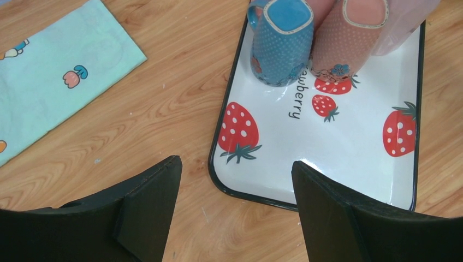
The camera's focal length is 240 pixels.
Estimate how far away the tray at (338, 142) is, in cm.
32.7
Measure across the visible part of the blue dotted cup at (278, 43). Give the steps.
Actual span ≈ 7.3 cm
Edge pixels: (252, 43), (312, 43)
Apparent span = 312 - 252 = 60 px
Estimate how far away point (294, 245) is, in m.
0.300
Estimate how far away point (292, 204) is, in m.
0.295
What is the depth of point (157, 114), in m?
0.351
